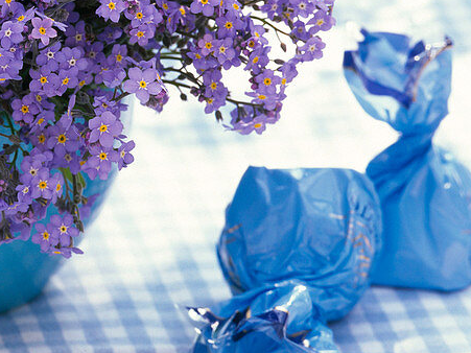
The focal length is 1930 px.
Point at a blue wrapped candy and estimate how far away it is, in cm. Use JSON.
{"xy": [419, 169], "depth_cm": 51.8}
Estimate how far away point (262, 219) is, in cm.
49.5
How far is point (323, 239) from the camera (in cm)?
49.1
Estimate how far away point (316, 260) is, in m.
0.491
